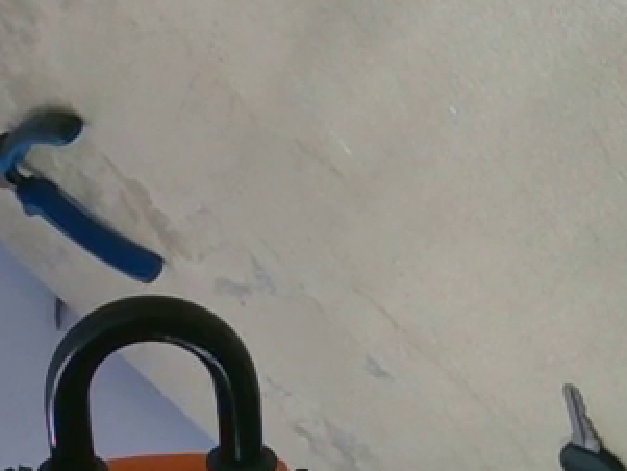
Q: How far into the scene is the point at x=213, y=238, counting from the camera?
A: 45.6 cm
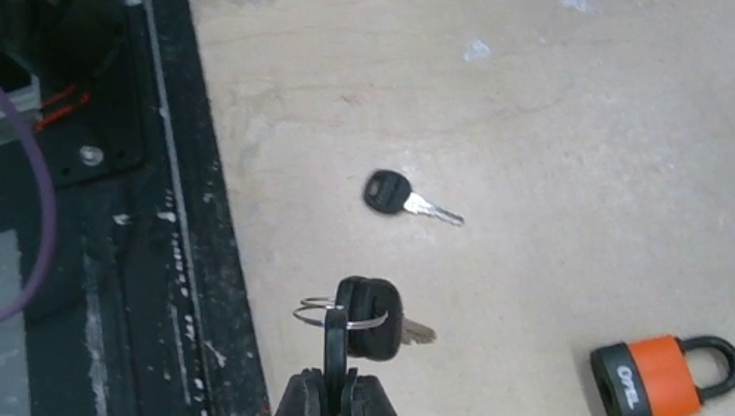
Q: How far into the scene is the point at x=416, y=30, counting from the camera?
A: 43.4 cm
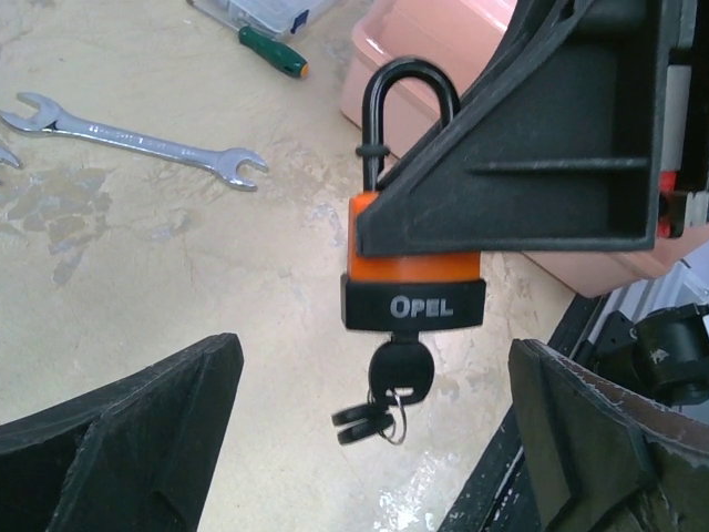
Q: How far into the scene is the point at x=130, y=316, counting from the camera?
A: 40.1 cm
